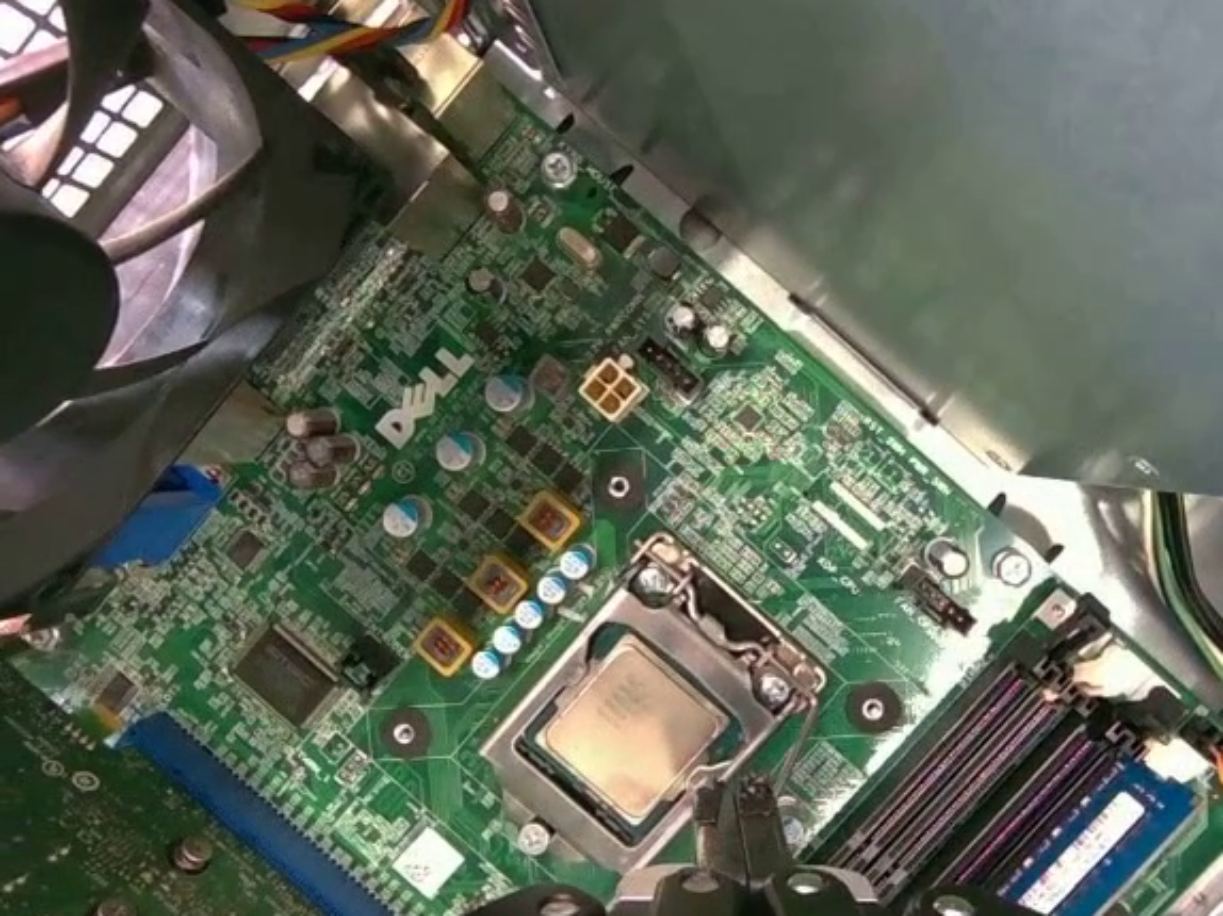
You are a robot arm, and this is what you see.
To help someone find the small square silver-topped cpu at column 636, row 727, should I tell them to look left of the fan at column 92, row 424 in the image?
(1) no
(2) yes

1

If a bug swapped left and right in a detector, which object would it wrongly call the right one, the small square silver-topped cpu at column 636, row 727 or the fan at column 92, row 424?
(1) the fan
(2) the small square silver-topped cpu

1

